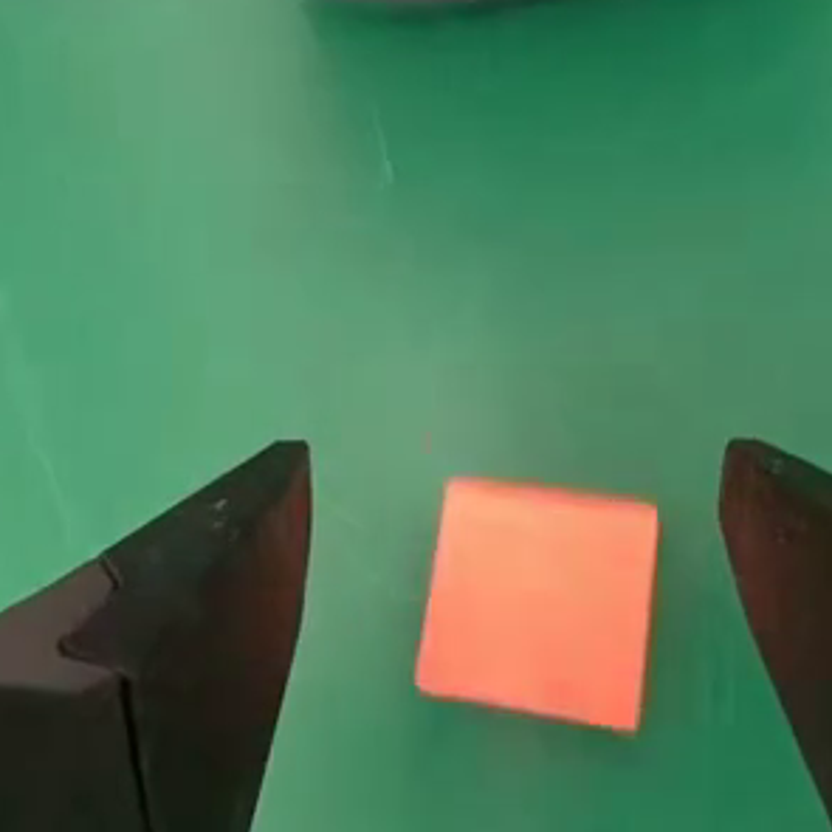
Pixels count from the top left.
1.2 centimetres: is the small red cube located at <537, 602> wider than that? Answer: Yes
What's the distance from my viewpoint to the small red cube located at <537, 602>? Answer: About 12.1 centimetres from the camera.
